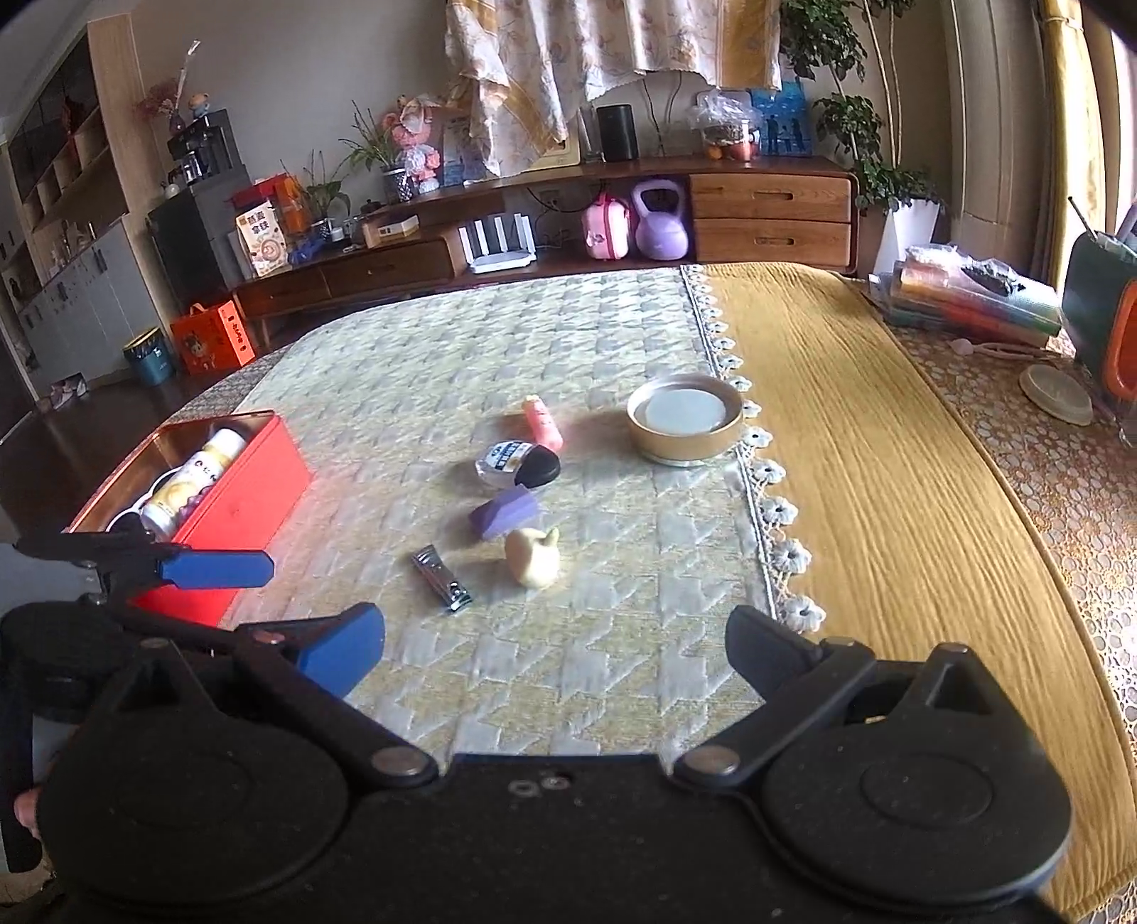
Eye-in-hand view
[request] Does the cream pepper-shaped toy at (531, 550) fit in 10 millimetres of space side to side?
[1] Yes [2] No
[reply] [2] No
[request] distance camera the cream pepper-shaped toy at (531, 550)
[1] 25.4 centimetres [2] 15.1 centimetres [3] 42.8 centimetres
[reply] [1] 25.4 centimetres
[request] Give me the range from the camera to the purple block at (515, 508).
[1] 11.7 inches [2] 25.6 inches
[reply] [1] 11.7 inches
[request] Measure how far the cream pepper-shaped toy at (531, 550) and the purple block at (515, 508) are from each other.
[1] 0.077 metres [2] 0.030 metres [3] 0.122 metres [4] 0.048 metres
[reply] [4] 0.048 metres
